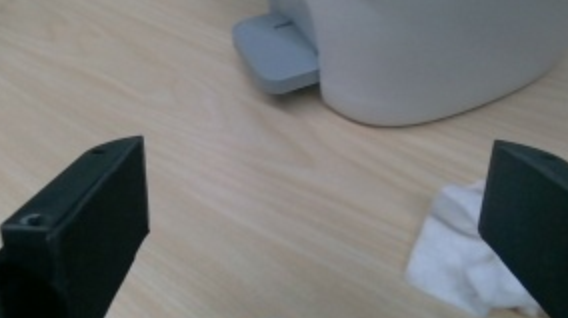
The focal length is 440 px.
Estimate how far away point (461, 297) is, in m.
0.182
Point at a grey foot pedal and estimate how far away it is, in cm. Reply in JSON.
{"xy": [277, 51], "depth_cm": 25.9}
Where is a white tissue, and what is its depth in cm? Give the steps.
Location: (459, 273)
Edges: (432, 202), (483, 317)
Size in pixels = √((483 - 432)² + (317 - 202)²) = 126 px
Real size ≈ 5.0 cm
Distance = focal length × real size / size in pixels = 440 × 5.0 / 126 = 17.5 cm
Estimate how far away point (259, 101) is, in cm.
27.5
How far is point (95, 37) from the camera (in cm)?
33.9
